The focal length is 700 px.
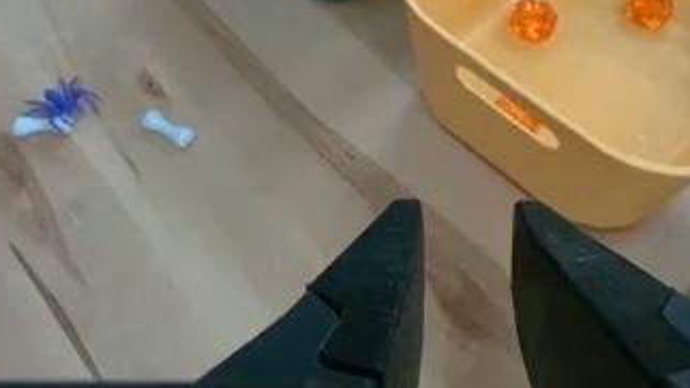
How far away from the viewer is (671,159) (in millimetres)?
296

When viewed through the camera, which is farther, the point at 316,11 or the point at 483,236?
the point at 316,11

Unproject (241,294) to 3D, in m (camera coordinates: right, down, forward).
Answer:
(-0.040, 0.038, 0.283)

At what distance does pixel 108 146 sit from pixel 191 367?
10.7 cm

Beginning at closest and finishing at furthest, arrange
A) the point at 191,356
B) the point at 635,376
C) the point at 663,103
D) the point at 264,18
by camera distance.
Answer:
the point at 635,376
the point at 191,356
the point at 663,103
the point at 264,18

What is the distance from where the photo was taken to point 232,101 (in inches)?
12.80

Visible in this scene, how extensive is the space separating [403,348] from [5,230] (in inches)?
10.58

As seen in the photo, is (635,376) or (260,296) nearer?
(635,376)

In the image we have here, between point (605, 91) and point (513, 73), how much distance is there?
0.145ft

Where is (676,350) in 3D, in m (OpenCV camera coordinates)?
(0.030, 0.014, 0.062)

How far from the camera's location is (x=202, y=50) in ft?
1.114

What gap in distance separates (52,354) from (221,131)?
11.0 centimetres

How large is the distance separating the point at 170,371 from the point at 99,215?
0.074 m

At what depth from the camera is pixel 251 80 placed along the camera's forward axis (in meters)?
0.331

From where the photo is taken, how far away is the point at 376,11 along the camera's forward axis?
0.347 metres

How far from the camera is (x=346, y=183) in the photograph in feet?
0.995

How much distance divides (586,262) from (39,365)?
24.4 cm

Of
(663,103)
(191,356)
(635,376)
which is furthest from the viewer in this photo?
(663,103)

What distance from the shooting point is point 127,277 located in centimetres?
28.9

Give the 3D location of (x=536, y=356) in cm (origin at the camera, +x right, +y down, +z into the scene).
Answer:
(2.5, 2.1, 9.3)

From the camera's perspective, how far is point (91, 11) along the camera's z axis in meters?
0.353

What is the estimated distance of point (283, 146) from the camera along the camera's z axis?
0.313 meters
